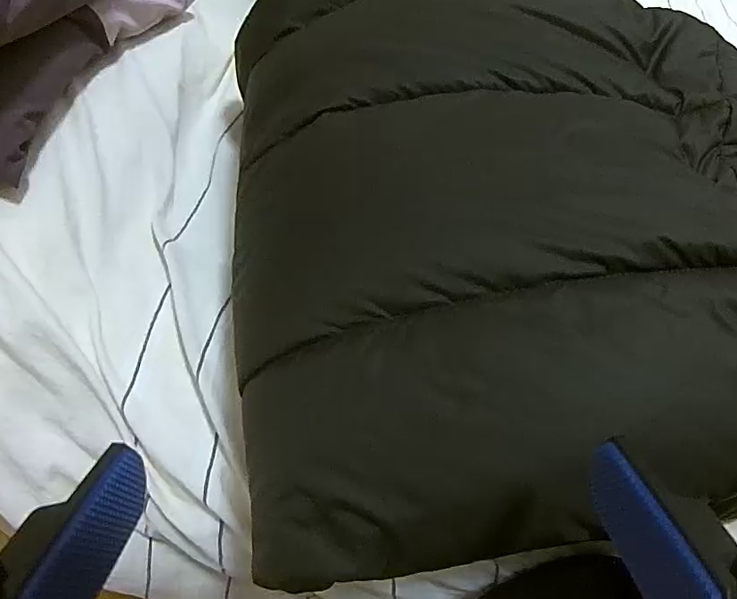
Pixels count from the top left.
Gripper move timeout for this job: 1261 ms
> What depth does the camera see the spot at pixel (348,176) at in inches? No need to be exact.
8
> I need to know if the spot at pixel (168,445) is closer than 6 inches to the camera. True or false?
false
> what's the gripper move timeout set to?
The gripper move timeout is 1261 ms.
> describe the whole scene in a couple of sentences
A dark, puffy quilted garment covers most of the view, laid on wrinkled white bedding-like fabric with thin dark lines. A purplish-grey piece of fabric sits in the top left corner. Two gripper fingers with blue textured pads reach in from the bottom left and bottom right.
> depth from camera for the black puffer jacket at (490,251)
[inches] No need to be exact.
7
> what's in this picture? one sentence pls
A dark quilted puffer garment lying on white fabric with thin dark lines, with two blue-padded gripper fingers at the bottom.
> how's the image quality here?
Fairly clear, a bit soft and grainy
